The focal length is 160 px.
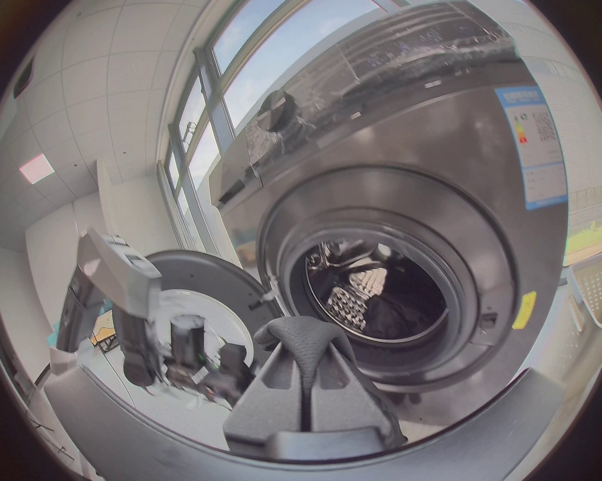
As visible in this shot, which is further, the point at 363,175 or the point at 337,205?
the point at 337,205

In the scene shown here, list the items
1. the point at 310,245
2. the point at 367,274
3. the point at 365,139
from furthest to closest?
the point at 367,274 > the point at 310,245 > the point at 365,139

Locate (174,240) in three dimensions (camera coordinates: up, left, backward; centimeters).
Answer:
(-1.6, 269.4, -292.1)

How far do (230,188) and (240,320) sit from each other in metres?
0.280

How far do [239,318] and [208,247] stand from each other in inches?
92.92

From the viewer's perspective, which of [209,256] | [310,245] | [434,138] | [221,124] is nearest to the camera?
[434,138]

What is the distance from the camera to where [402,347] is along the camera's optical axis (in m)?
0.268

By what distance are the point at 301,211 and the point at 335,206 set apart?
0.054 m

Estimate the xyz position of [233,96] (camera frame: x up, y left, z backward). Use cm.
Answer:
(126.9, 60.4, -107.8)

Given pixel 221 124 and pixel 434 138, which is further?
pixel 221 124

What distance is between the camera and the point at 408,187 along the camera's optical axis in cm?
13.6

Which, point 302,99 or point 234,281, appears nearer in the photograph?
point 302,99

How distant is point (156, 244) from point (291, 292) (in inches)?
147.63

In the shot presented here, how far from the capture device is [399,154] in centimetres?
12.6

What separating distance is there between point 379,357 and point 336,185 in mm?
352

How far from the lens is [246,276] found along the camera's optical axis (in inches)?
13.12

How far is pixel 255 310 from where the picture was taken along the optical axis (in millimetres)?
329

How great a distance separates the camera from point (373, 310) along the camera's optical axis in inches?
14.25

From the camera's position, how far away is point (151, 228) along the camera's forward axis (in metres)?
2.634

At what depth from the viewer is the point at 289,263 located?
29.0 centimetres

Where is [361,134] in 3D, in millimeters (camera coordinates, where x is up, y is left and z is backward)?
(105, -58, -138)

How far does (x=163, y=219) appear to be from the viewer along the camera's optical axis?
2829mm

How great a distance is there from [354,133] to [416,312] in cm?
37.6
